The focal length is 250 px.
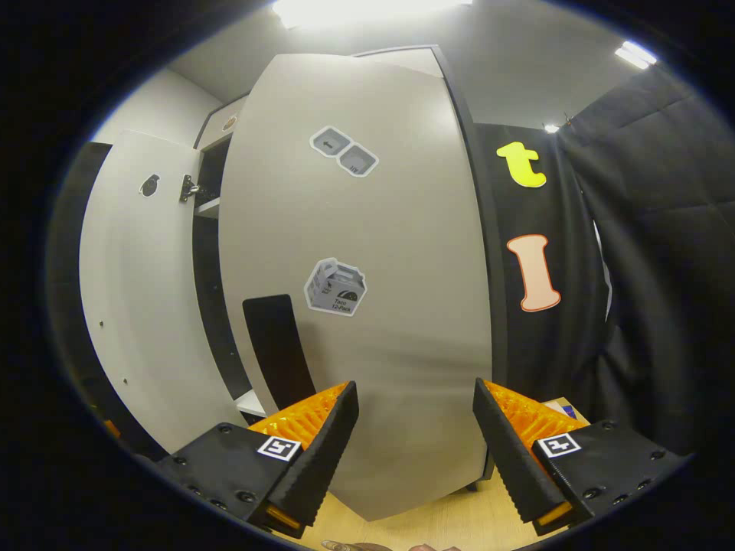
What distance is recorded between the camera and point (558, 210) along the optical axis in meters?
0.710

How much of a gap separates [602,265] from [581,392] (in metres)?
0.647

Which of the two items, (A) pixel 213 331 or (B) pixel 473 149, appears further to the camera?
(A) pixel 213 331

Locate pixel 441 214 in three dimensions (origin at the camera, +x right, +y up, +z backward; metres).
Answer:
(0.075, 0.073, -0.237)

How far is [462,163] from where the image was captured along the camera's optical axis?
0.231 metres

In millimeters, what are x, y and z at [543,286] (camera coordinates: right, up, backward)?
(621, -43, -702)

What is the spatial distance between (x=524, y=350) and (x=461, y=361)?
666 millimetres

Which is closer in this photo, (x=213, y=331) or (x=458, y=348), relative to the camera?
(x=458, y=348)

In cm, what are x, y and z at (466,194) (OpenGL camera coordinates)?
(10.3, 10.0, -23.3)

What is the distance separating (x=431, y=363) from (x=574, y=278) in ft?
2.717

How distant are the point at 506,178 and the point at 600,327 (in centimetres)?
80.4

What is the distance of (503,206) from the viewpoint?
757 mm

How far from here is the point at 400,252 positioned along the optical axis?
0.243m

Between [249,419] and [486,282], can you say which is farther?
[249,419]

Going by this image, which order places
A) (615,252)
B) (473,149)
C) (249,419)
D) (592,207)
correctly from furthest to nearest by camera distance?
(592,207) → (615,252) → (249,419) → (473,149)

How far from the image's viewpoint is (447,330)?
0.243 m

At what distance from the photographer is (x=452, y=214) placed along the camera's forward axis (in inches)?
9.28

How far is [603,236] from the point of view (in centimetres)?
58.5

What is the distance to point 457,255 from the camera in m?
0.237

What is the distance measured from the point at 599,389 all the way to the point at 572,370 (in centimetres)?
19.9

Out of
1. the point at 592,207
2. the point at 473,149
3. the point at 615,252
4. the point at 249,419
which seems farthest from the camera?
the point at 592,207

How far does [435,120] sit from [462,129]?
0.116 ft

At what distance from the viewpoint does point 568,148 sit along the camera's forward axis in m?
0.641
